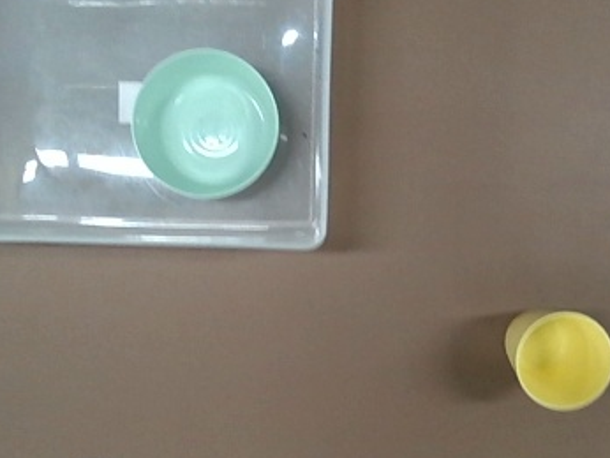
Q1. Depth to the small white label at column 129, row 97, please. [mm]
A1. Relative to the camera, the small white label at column 129, row 97 sits at a depth of 612 millimeters.

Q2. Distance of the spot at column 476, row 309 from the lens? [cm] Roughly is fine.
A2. The depth of the spot at column 476, row 309 is 60 centimeters.

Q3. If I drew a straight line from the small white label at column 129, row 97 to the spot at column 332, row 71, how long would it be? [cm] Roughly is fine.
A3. From the small white label at column 129, row 97 to the spot at column 332, row 71 it is 18 centimeters.

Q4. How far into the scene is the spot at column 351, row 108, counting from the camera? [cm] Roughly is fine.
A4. From the lens, the spot at column 351, row 108 is about 60 centimeters away.

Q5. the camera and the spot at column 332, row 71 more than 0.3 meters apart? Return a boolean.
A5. true

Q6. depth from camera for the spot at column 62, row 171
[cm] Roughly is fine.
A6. The spot at column 62, row 171 lies at roughly 62 centimeters from the camera.

